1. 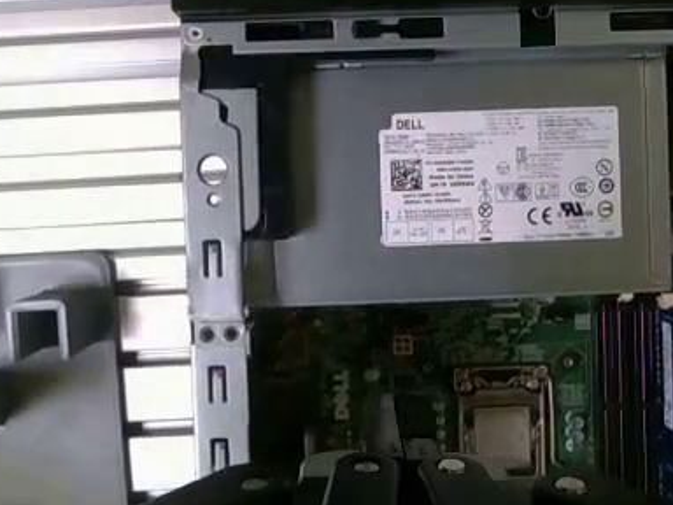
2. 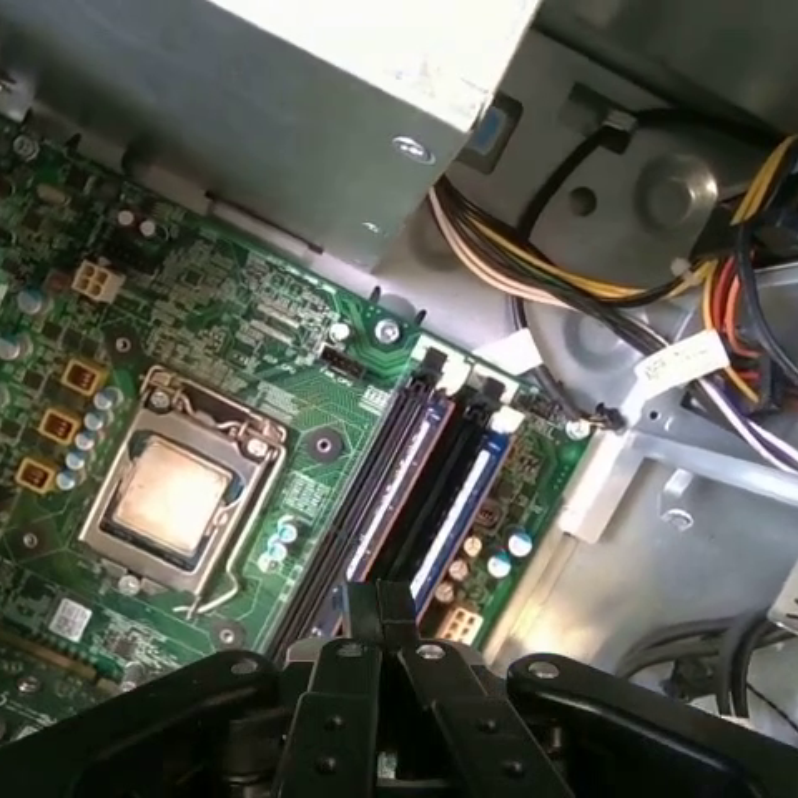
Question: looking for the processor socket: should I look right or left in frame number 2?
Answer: left

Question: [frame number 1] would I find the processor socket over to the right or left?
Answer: right

